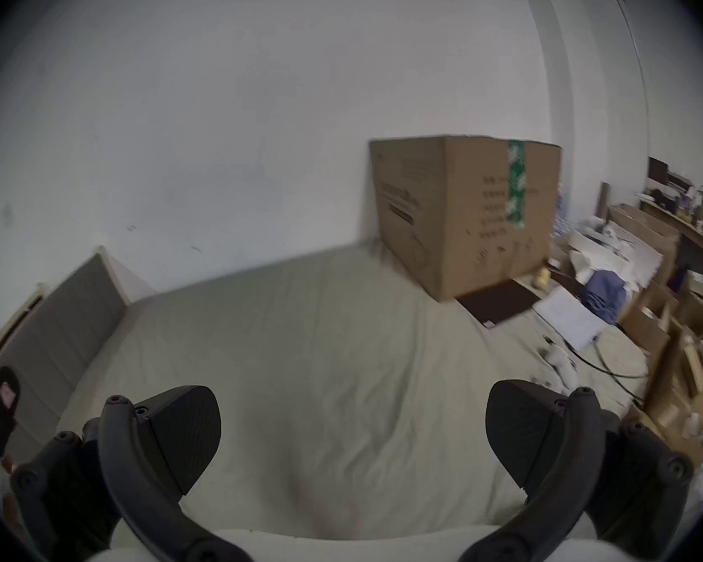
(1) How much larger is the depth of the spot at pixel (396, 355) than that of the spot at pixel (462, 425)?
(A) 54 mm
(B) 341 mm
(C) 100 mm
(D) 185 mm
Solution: D
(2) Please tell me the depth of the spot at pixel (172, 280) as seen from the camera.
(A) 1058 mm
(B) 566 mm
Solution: A
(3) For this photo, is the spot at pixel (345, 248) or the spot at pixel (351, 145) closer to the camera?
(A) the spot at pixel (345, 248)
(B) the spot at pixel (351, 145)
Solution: B
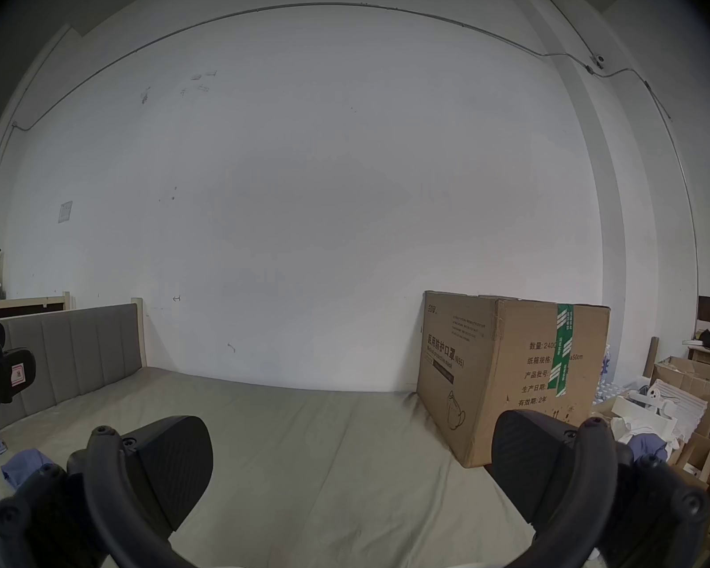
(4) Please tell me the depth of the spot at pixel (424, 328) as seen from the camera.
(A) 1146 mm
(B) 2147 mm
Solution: A
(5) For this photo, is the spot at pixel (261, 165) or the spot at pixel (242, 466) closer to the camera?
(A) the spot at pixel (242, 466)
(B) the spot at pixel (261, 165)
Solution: A
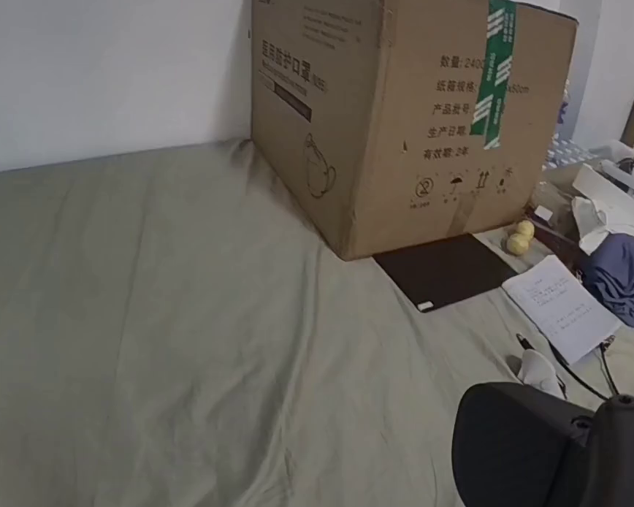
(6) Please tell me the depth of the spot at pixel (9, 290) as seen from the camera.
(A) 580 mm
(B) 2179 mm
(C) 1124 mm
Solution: A
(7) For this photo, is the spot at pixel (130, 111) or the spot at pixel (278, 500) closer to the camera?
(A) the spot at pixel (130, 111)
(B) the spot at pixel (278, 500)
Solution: B
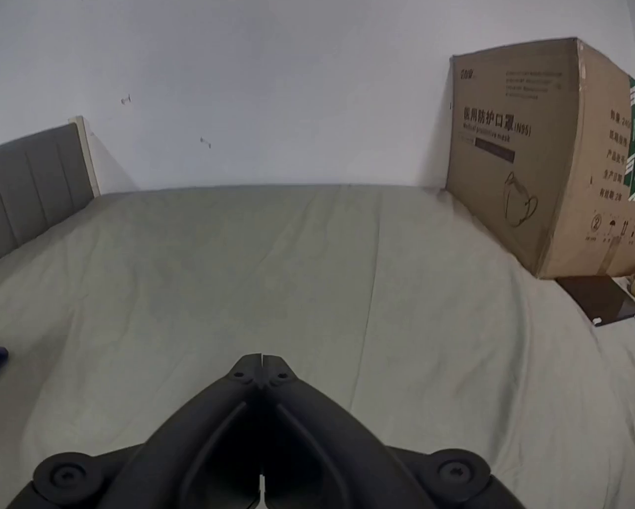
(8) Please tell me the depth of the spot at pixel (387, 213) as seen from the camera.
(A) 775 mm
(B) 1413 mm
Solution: A
